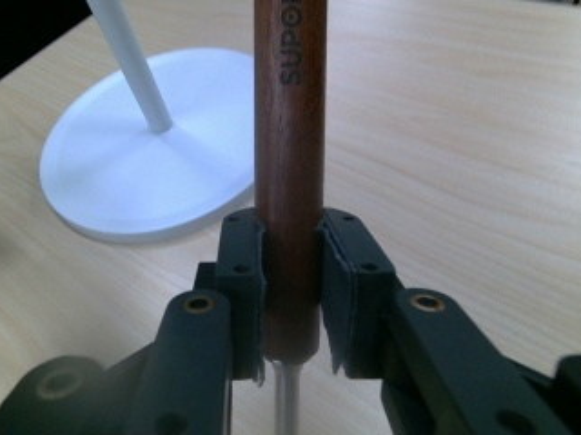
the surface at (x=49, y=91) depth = 15.1 inches
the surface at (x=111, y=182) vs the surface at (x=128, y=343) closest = the surface at (x=128, y=343)
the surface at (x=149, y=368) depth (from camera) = 2.1 inches
